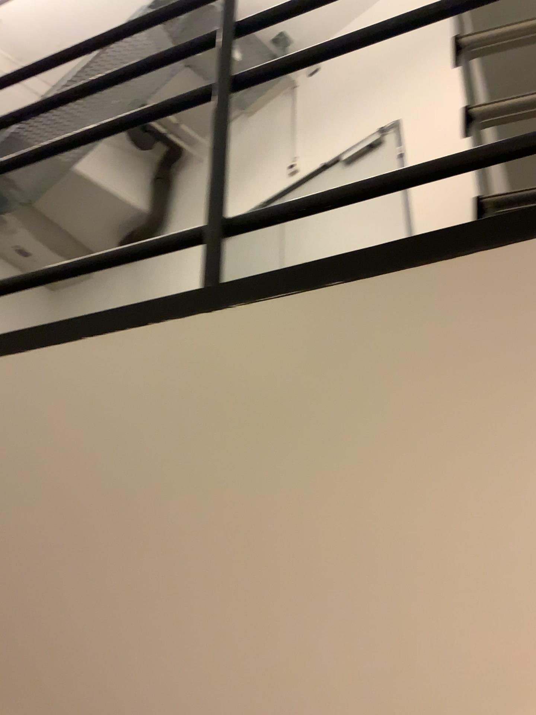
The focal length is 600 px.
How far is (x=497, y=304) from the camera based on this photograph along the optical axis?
29.2 inches

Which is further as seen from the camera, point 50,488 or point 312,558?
point 50,488

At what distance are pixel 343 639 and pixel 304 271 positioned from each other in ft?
1.64

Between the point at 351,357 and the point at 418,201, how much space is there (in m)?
2.78

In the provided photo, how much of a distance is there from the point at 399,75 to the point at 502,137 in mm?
2927

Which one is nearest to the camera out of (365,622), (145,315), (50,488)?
(365,622)

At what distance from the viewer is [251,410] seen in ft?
2.64

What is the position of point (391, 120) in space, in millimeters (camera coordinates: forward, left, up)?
(3730, -774, 1436)

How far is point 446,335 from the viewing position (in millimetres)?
749

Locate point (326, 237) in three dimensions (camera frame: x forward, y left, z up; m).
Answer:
(3.67, -0.37, 0.69)

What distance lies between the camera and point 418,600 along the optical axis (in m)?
0.62

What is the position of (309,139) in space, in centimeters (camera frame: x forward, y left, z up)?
(426, -31, 150)

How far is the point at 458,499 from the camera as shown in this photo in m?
0.65

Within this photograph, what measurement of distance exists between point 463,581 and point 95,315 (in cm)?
73

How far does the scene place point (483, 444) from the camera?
0.67m

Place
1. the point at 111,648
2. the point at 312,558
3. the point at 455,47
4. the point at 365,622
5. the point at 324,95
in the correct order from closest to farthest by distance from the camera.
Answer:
1. the point at 365,622
2. the point at 312,558
3. the point at 111,648
4. the point at 455,47
5. the point at 324,95

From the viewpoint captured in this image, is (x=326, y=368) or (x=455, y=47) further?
(x=455, y=47)

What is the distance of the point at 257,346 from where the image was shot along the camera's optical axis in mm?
849

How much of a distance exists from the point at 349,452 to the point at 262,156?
4.24 meters

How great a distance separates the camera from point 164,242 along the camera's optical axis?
3.62ft

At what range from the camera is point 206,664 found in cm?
67

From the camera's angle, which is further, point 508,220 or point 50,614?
point 508,220

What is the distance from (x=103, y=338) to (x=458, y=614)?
668 millimetres
